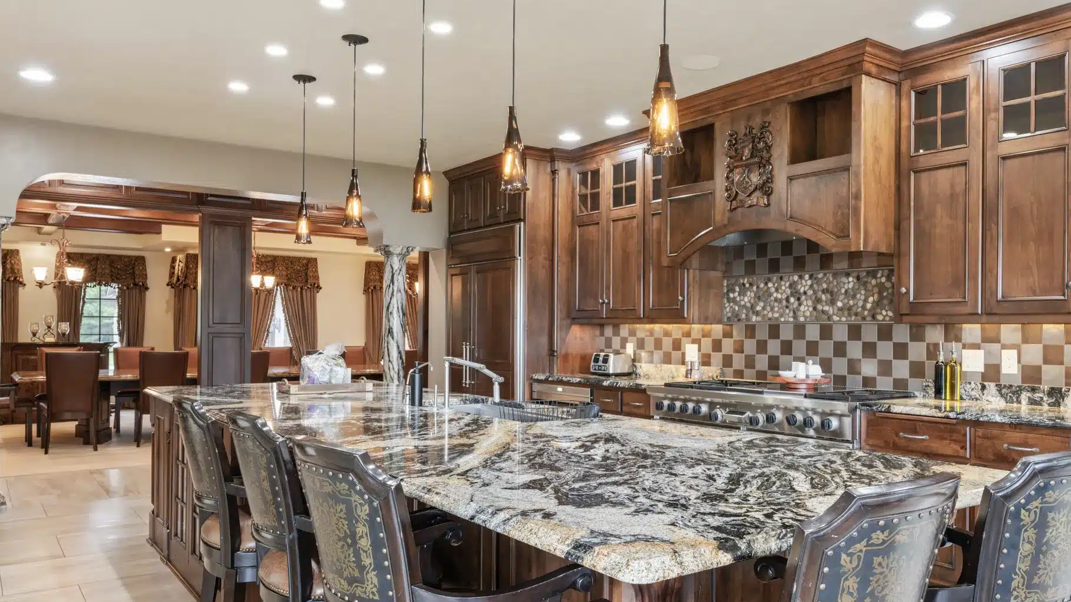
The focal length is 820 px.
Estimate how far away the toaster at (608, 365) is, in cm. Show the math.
Endpoints: (589, 367), (633, 367)
True span: about 33.6 cm
Span in the image = 633 - 589 = 44 px
Depth = focal length * true span / span in the image = 820 * 33.6 / 44 = 626.2 cm
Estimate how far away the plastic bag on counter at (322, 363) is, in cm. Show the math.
Endpoints: (300, 371), (351, 371)
True span: about 31.2 cm
Span in the image = 351 - 300 = 51 px
Depth = focal length * true span / span in the image = 820 * 31.2 / 51 = 501.6 cm
